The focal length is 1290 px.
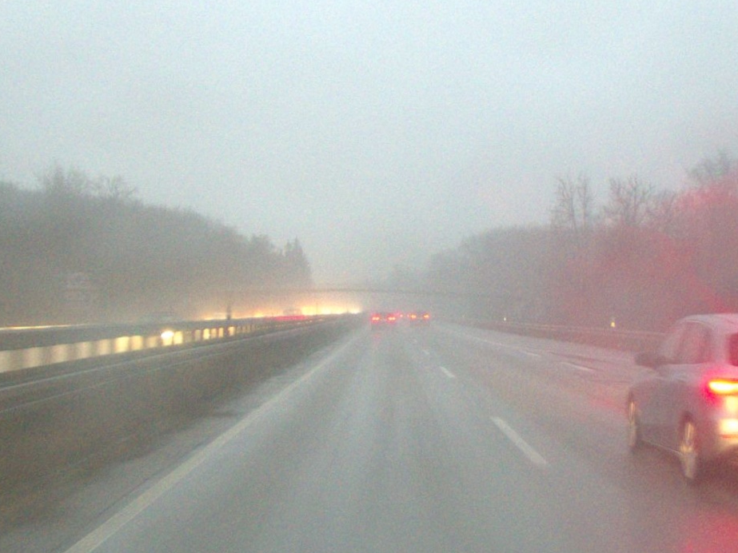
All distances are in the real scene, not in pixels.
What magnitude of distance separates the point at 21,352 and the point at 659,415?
7003 mm

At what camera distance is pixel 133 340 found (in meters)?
21.2

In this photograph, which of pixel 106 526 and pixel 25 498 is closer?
pixel 106 526

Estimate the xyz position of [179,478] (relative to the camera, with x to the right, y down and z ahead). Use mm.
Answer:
(-1740, 1770, 11894)

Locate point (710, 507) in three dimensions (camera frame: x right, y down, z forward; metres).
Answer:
(2.71, 1.75, 10.12)

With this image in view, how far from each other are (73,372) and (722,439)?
9.62m

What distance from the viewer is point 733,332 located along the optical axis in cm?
1026

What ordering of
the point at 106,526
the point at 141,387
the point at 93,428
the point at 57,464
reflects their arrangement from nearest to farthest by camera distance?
the point at 106,526, the point at 57,464, the point at 93,428, the point at 141,387

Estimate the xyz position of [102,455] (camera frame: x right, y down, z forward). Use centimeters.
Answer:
(-265, 170, 1294)

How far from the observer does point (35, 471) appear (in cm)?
1054

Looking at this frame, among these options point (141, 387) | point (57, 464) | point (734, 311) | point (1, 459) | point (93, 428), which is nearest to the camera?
point (734, 311)

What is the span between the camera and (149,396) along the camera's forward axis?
17.0 metres

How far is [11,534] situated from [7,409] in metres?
2.91

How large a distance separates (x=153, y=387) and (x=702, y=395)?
912 cm

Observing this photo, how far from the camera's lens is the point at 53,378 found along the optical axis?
52.4 ft

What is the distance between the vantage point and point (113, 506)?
10.1 metres

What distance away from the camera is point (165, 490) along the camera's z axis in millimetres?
11122

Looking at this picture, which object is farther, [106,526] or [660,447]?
[660,447]

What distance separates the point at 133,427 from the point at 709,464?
7.42 m

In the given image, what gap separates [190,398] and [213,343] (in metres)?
12.9

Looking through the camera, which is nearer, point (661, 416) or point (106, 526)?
point (106, 526)

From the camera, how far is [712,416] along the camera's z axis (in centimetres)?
1017

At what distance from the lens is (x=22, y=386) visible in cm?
1456
